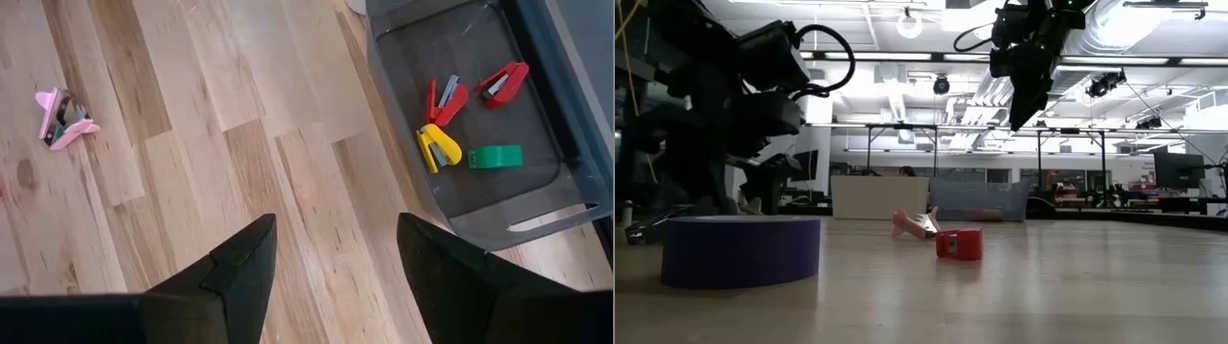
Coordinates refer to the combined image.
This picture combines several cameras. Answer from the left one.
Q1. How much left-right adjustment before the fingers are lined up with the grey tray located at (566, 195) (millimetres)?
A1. Roughly 202 mm right for the grey tray located at (566, 195).

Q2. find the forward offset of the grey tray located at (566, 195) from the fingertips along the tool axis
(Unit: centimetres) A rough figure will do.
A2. Looks like 14 cm.

